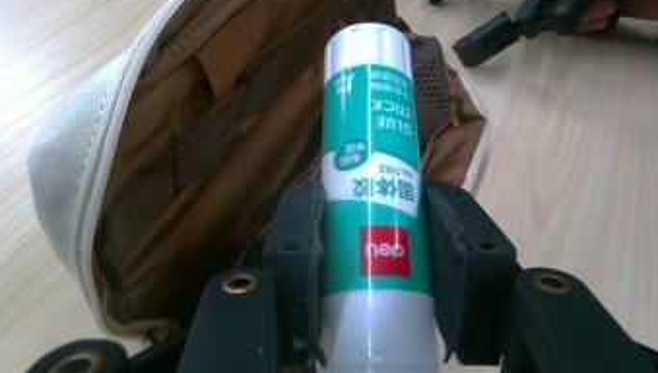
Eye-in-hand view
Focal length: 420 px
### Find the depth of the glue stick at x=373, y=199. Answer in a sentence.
Measured from the camera, the glue stick at x=373, y=199 is 96 mm away.

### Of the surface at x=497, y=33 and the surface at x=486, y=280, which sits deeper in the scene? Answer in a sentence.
Comparing the surface at x=486, y=280 and the surface at x=497, y=33, the more distant object is the surface at x=497, y=33.

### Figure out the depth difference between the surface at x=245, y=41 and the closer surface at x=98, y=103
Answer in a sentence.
The front-to-back separation from the surface at x=98, y=103 back to the surface at x=245, y=41 is 43 mm.

